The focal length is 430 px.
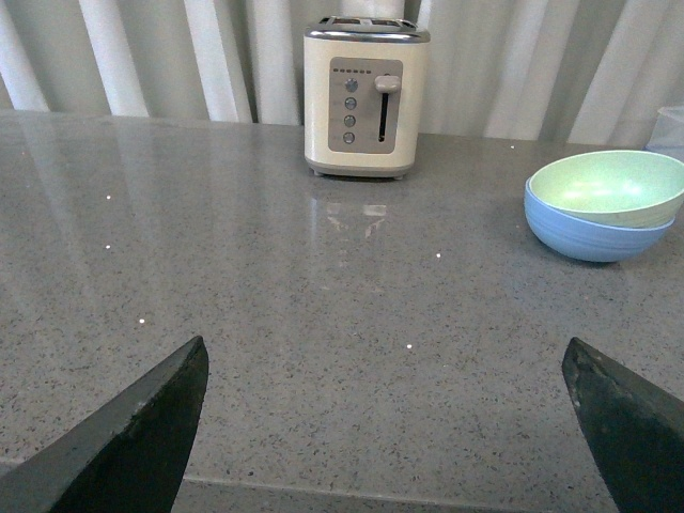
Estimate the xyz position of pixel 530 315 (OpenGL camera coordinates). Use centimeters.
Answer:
(15.3, -4.3, -34.3)

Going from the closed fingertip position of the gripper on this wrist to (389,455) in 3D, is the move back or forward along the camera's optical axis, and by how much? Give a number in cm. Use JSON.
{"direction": "forward", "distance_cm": 13.2}

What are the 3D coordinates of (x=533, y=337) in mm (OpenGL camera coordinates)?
(146, -56, -322)

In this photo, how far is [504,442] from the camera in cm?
24.2

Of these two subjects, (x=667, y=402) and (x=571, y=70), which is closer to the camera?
(x=667, y=402)

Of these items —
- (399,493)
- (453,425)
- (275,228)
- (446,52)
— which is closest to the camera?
(399,493)

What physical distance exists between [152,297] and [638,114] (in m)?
0.83

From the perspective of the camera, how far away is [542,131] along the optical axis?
0.79 metres

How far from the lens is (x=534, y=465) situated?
231 millimetres

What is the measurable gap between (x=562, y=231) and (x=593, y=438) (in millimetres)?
334

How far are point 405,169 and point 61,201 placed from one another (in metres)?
0.42

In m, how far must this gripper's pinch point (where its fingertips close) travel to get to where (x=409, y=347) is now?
0.21

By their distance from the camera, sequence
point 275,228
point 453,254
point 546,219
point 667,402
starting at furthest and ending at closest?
1. point 275,228
2. point 453,254
3. point 546,219
4. point 667,402

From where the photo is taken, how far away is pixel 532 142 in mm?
776

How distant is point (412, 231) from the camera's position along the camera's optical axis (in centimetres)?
46.4

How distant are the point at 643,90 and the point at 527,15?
25.4 centimetres

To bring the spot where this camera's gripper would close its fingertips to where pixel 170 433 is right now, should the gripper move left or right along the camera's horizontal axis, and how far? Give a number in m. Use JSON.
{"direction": "left", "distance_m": 0.042}

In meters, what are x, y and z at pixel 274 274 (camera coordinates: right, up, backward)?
(-0.061, -0.010, -0.384)

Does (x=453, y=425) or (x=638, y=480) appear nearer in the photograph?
(x=638, y=480)

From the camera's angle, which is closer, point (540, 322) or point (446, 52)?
point (540, 322)

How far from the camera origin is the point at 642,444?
0.08 m

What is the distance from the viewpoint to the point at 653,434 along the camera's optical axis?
0.07 m

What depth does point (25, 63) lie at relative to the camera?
79.3cm

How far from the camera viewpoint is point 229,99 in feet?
2.59

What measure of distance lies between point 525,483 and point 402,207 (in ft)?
1.14

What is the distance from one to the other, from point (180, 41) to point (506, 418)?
81.1 cm

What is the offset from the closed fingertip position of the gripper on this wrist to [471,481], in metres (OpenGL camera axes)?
(0.060, -0.094, -0.121)
